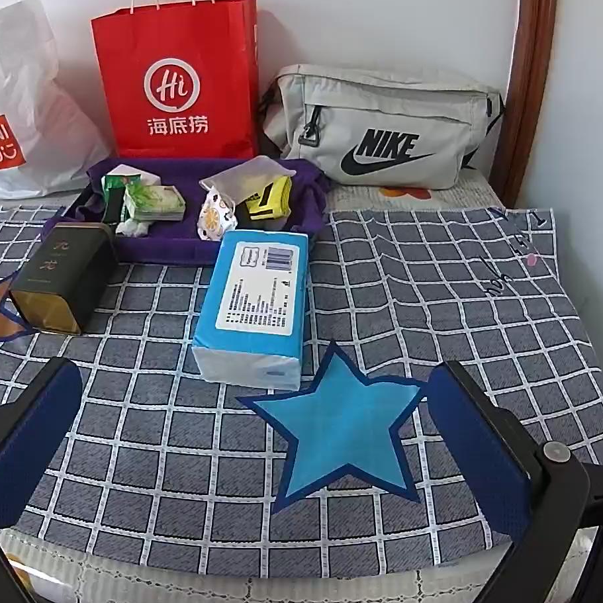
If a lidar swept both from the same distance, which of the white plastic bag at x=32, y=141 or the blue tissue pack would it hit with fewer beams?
The blue tissue pack.
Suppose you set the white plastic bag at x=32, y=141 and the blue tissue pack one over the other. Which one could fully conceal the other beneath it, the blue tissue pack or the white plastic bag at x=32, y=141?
The white plastic bag.
